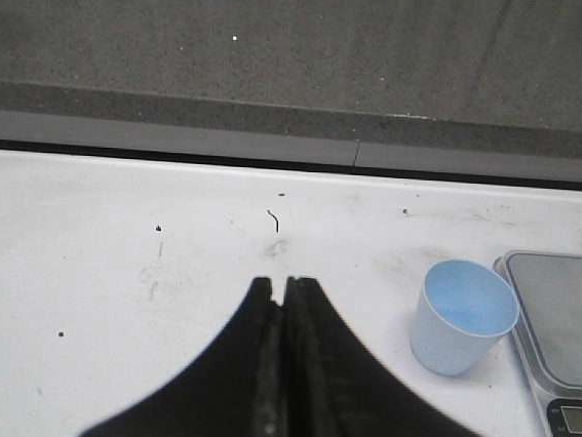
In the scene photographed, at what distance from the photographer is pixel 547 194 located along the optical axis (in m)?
0.637

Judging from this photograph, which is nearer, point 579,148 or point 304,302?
point 304,302

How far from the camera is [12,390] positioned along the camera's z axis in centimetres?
40.4

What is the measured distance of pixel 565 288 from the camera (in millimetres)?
481

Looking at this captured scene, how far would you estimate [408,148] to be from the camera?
0.608 meters

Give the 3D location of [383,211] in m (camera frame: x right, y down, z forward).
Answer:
(0.108, -0.008, 0.588)

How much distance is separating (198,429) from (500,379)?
454 millimetres

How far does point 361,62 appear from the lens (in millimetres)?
645

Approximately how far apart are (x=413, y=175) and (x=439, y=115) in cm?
9.5

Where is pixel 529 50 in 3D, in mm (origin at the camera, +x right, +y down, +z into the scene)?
(339, -239, 713)

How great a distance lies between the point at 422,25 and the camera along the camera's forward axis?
0.744m

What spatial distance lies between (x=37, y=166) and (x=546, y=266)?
1.847 feet

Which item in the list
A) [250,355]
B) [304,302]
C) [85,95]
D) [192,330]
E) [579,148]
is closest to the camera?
[250,355]

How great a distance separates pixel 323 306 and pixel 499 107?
0.563 metres

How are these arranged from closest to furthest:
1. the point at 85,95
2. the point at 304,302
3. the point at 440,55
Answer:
the point at 304,302, the point at 85,95, the point at 440,55

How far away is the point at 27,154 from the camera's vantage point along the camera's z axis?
0.601 metres

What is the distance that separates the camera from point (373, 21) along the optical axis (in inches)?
29.02

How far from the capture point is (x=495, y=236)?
576 millimetres

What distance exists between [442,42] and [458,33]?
0.048 metres

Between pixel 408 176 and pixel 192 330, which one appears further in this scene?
pixel 408 176

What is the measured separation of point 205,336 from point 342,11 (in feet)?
1.756

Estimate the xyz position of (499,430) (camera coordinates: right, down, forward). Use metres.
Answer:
(0.169, 0.172, 0.420)

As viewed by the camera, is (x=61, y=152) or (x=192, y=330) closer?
(x=192, y=330)
